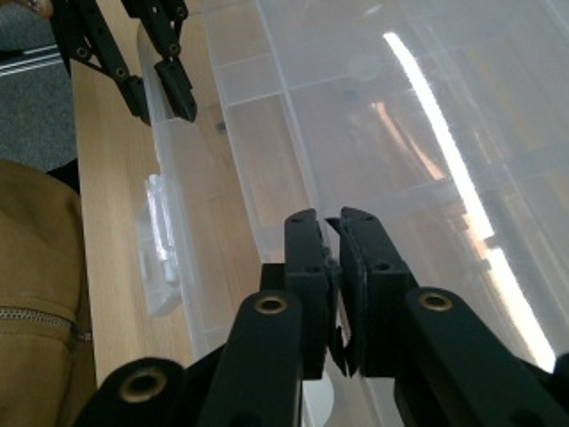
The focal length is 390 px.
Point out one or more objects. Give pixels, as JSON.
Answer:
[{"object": "wall", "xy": [178, 178]}]

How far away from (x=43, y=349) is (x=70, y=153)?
3.148 feet

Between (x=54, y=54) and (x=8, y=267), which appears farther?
(x=54, y=54)

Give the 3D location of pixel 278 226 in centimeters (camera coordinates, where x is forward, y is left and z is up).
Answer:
(30.6, 0.5, -1.0)

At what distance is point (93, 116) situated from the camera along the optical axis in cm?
36.0

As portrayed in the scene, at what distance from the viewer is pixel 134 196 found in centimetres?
32.3

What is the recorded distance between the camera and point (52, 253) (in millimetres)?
286

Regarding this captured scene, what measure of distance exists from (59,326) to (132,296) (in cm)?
4.9

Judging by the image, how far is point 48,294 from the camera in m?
0.264

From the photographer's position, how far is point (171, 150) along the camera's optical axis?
0.233 metres

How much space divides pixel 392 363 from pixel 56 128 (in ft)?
4.092

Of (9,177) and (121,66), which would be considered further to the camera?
(9,177)

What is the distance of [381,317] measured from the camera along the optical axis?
0.250 feet

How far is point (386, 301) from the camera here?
76 millimetres

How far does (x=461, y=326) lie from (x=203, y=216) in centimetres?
26.7

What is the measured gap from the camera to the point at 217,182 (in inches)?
12.72

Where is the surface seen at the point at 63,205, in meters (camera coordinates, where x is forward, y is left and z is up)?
(0.331, 0.187, 0.007)

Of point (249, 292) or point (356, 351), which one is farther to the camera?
point (249, 292)
